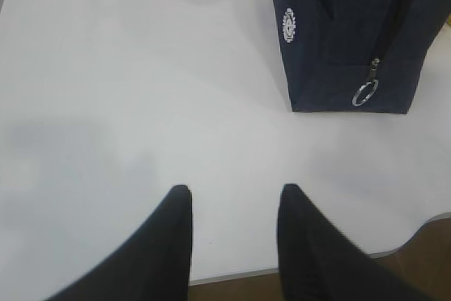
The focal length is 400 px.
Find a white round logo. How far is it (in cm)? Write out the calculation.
Position in the image: (289, 19)
Edges: (289, 7), (289, 42)
Apparent size = 42 - 7 = 35 px
Real size: about 3.8 cm
Depth = focal length * real size / apparent size = 400 * 3.8 / 35 = 43.4 cm
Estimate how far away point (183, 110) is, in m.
0.460
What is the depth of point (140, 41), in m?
0.517
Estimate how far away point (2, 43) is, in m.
0.525
